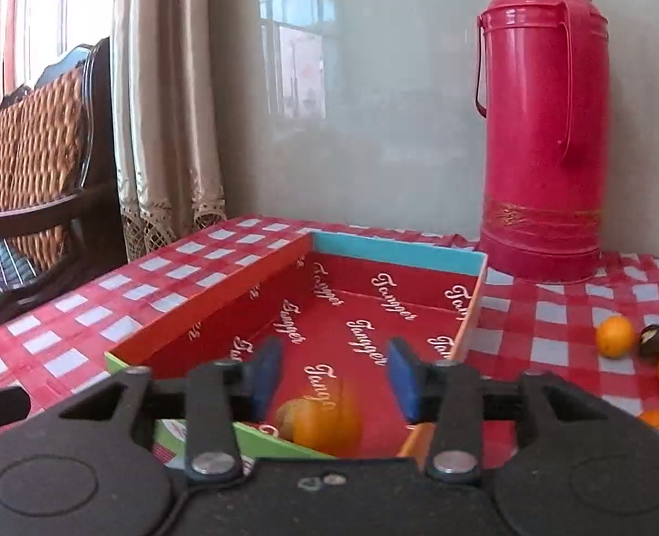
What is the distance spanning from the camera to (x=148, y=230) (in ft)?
2.203

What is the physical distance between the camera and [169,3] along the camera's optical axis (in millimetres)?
573

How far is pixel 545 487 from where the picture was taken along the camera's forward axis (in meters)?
0.048

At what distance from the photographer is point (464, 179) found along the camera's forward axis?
21.49 inches

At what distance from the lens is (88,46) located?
0.750 metres

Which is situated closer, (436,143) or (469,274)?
(469,274)

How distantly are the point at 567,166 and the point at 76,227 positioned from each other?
2.756 feet

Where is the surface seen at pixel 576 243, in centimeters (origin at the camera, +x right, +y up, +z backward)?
(25.8, 2.3, -37.2)

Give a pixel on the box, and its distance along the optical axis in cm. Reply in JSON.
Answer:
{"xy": [214, 316], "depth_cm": 28.5}

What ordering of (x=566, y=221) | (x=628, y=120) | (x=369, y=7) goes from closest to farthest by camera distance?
1. (x=566, y=221)
2. (x=628, y=120)
3. (x=369, y=7)

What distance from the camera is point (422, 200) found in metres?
0.587

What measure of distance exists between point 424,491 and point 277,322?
30.2 cm

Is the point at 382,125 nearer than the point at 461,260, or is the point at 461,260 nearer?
the point at 461,260

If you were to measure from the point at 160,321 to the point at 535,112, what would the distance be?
1.221ft

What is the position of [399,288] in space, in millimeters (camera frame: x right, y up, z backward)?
(63, -19, -369)

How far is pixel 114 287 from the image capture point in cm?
42.8

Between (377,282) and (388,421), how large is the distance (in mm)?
165

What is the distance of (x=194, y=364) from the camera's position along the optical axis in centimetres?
26.9
